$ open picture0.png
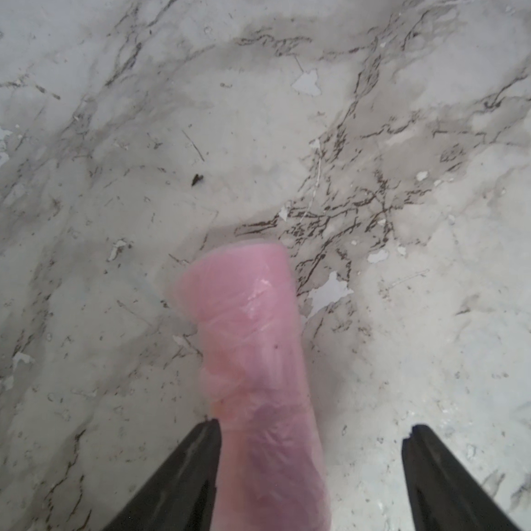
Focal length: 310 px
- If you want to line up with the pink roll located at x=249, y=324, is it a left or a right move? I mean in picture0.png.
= left
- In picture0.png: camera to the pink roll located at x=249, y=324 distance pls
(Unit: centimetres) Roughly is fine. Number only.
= 12
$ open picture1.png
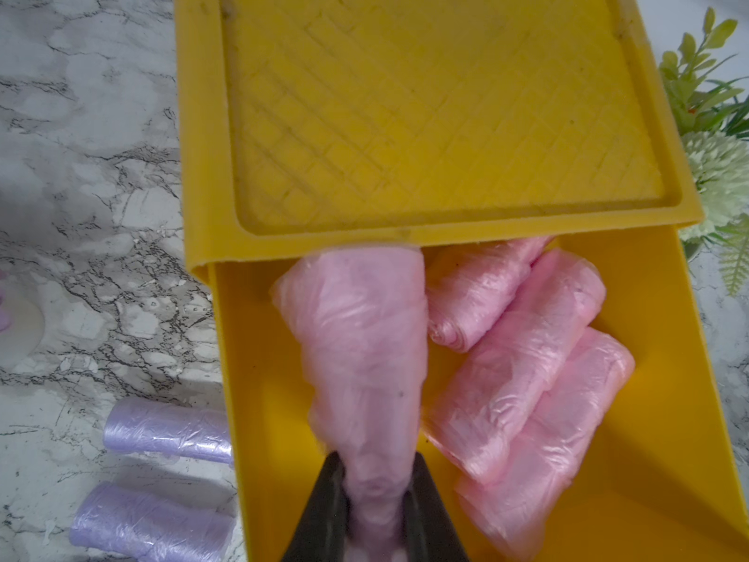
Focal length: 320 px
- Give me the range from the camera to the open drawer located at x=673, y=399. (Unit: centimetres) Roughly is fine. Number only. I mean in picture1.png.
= 14
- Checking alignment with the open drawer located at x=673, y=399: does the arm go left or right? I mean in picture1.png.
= right
